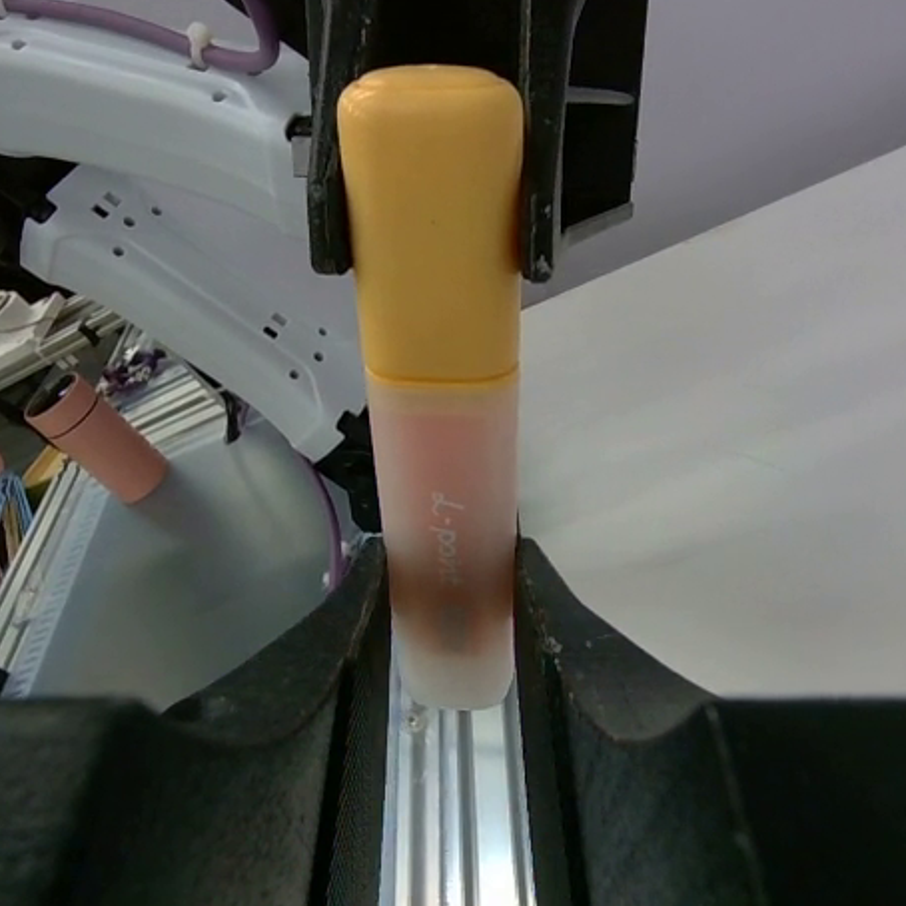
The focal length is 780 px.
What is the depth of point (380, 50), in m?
0.11
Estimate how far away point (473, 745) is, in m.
0.45
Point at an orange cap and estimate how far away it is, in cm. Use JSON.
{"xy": [432, 134], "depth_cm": 9.6}
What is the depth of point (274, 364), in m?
0.43
